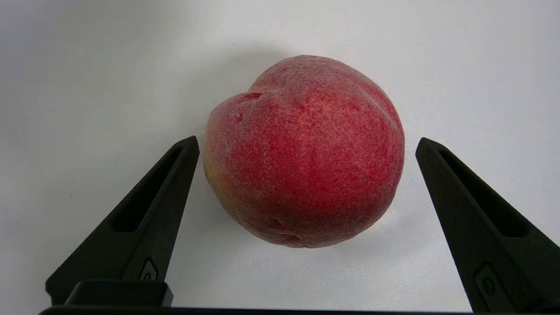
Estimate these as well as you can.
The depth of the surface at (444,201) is 10.3 cm.
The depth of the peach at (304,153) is 7.3 cm.
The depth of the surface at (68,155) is 14.4 cm.
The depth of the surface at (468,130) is 17.0 cm.
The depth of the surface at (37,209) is 14.5 cm.
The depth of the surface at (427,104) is 16.6 cm.
